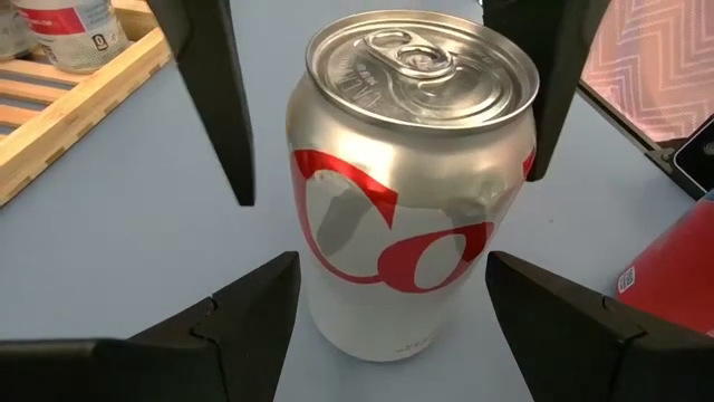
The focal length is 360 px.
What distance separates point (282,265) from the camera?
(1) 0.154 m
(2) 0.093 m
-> (2)
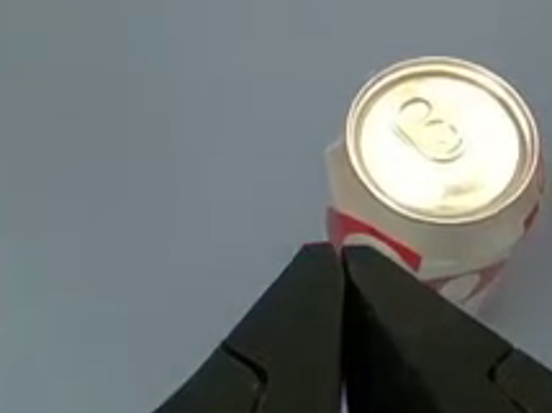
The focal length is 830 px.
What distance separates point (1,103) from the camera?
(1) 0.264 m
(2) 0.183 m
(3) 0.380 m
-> (3)
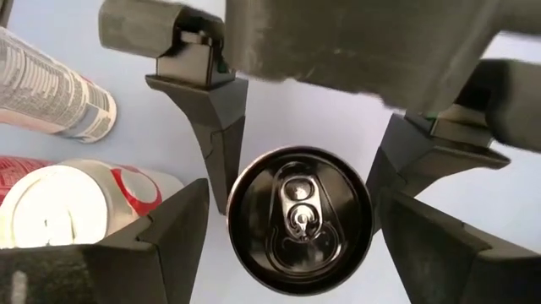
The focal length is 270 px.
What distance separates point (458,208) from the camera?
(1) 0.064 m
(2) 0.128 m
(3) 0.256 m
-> (3)
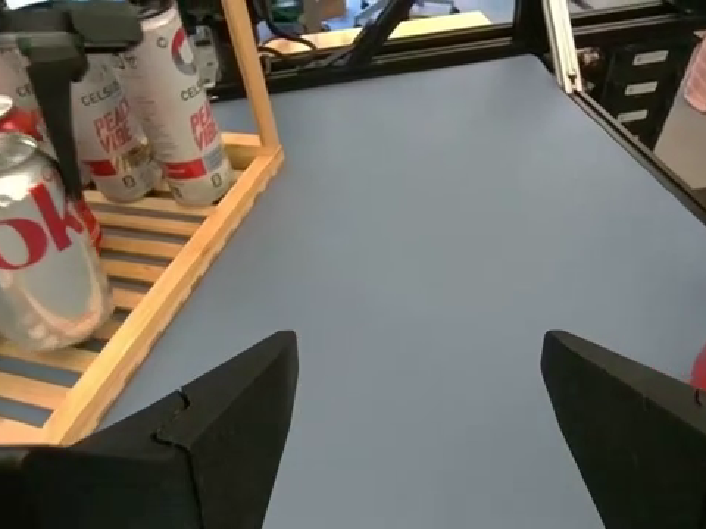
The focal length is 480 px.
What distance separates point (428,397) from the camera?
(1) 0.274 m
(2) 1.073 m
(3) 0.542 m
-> (1)
